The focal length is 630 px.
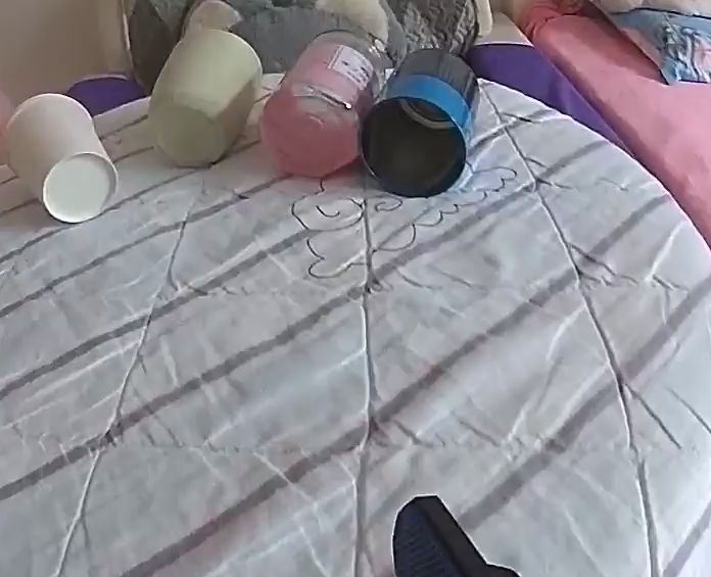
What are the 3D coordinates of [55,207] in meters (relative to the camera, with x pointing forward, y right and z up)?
(0.373, -0.191, 0.055)

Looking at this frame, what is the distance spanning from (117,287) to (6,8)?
1.304 m

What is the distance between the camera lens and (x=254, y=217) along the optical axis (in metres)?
0.375

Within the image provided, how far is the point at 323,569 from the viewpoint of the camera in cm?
19.2

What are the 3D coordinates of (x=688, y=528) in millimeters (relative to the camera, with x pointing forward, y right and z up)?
(202, 131, -83)

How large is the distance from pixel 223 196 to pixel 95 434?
0.645 feet

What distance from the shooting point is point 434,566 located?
0.325 feet

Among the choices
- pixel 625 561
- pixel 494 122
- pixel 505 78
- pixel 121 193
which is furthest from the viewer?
pixel 505 78

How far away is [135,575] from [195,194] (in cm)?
26.8

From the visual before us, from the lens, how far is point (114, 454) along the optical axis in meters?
0.234

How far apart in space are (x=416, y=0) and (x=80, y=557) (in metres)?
1.100

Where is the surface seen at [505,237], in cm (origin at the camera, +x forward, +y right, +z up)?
(33.8, 8.3, 2.8)

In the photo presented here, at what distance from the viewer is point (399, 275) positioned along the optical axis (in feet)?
1.038

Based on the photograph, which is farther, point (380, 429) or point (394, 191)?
point (394, 191)

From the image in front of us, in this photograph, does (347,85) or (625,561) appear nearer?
(625,561)

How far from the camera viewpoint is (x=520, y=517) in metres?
0.204

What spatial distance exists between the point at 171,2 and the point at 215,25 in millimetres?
145

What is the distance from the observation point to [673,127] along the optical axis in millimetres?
793

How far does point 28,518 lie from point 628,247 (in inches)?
12.60

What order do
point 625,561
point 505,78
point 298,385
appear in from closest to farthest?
point 625,561, point 298,385, point 505,78

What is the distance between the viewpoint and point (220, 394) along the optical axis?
25.9 cm

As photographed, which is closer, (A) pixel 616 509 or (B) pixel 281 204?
(A) pixel 616 509

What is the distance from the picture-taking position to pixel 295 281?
12.57 inches
